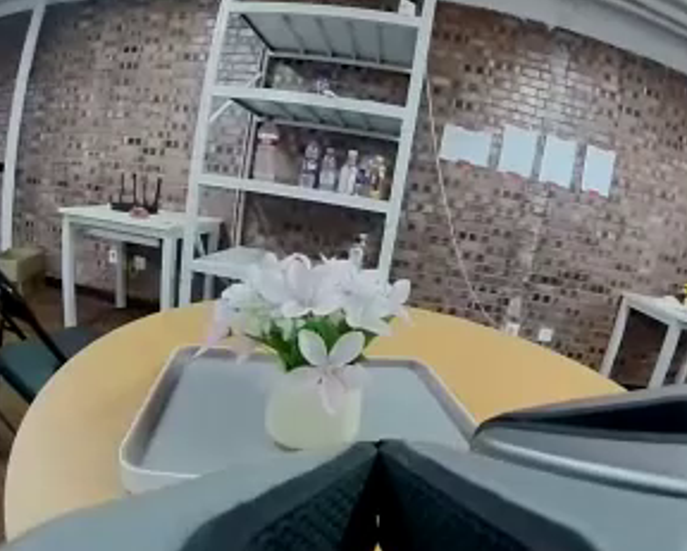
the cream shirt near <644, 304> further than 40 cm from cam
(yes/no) not found
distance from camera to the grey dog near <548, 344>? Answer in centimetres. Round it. not in the image
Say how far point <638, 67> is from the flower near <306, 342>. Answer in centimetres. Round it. approx. 293 cm
